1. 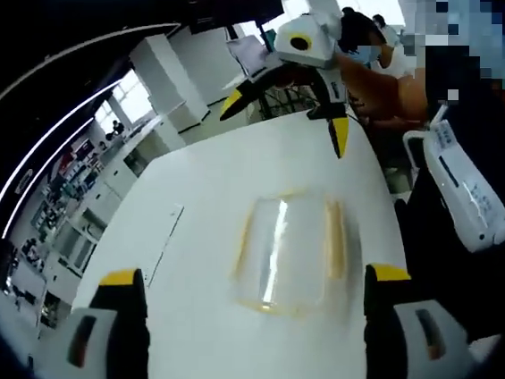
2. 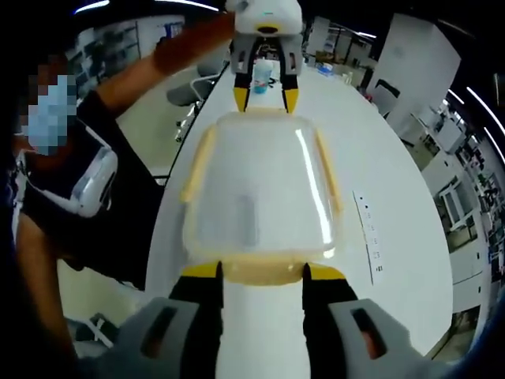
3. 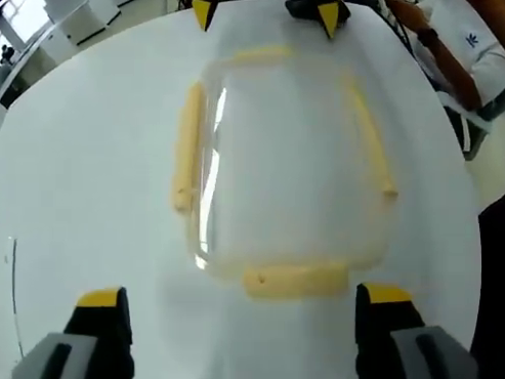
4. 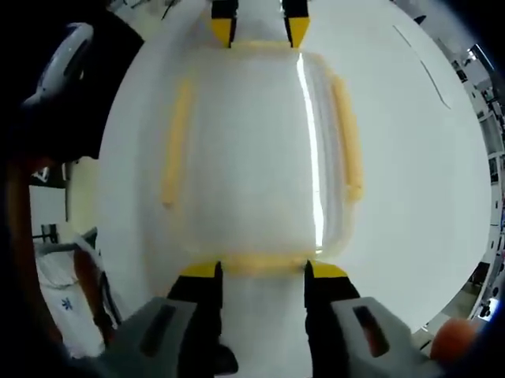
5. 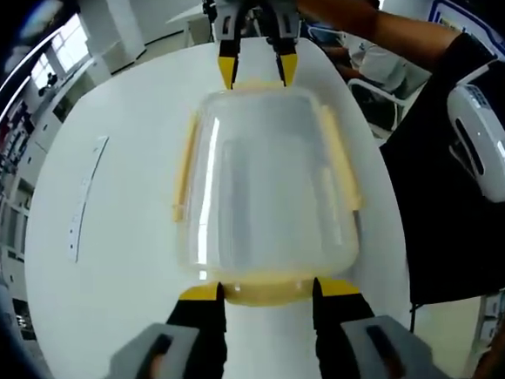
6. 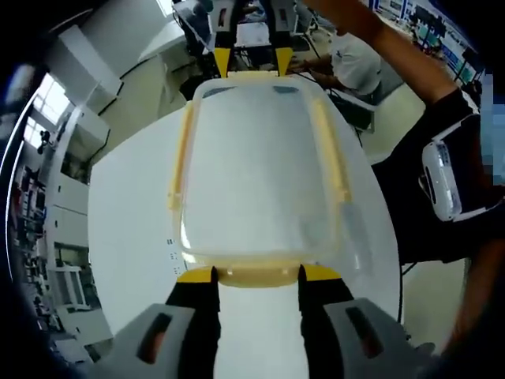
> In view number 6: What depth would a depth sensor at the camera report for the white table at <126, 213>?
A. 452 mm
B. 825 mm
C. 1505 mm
A
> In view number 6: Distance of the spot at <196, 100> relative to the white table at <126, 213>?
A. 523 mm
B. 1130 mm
A
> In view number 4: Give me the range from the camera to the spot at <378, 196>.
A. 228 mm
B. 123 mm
B
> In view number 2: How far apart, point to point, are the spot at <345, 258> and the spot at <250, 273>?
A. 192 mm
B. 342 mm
B
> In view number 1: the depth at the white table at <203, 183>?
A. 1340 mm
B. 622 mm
B
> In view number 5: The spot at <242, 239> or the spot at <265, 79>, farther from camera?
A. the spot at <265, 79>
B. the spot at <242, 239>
A
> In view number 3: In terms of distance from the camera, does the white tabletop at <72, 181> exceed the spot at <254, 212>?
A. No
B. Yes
B
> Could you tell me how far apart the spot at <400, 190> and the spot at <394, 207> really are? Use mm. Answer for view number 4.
20 mm
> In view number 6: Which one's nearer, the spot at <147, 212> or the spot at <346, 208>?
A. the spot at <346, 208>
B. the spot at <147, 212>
A
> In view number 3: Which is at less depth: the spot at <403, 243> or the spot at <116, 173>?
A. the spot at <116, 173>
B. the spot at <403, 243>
B
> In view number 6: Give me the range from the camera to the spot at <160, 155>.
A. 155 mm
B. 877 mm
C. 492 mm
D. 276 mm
C
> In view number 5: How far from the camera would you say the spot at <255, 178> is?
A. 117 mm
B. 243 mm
B
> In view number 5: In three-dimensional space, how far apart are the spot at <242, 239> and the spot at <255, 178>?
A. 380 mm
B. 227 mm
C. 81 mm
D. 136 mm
C
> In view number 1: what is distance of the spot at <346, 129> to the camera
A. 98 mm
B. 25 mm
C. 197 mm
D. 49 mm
C
